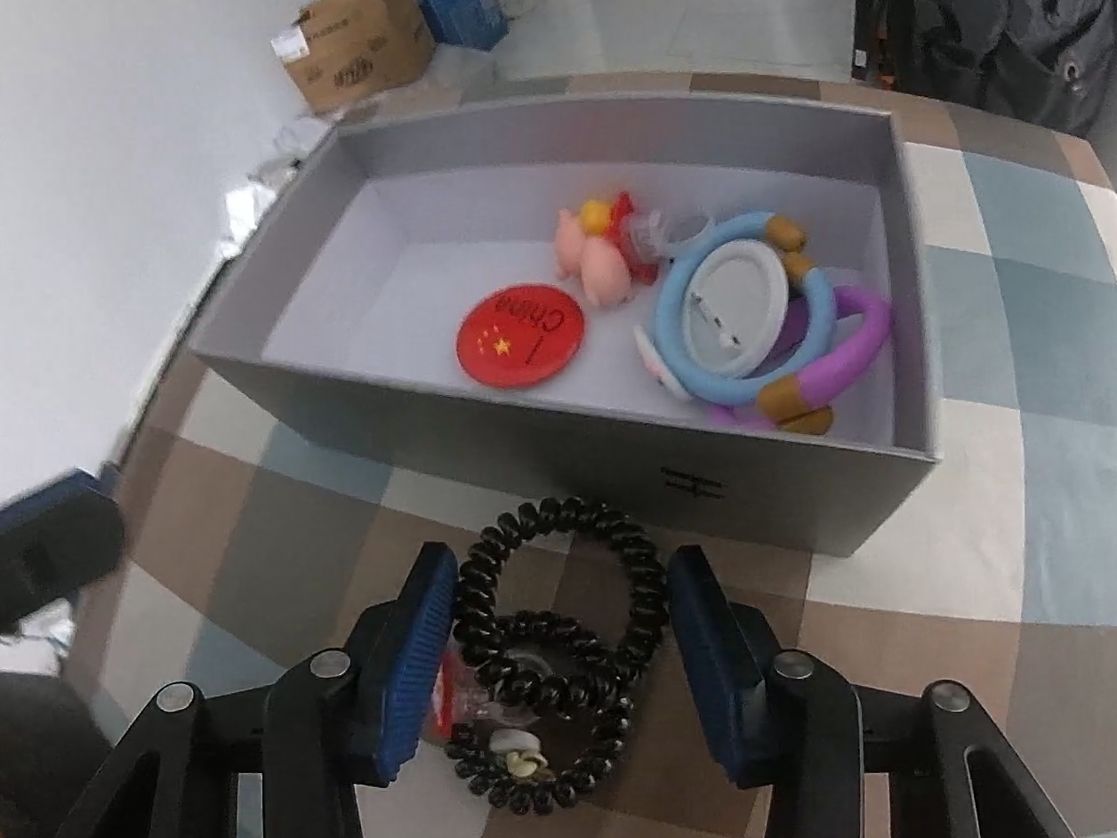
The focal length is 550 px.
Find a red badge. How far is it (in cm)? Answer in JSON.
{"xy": [518, 337], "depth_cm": 17.1}
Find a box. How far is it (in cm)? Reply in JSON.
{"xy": [355, 44], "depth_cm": 81.5}
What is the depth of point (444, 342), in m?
0.186
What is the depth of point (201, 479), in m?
0.191
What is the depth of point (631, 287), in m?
0.176
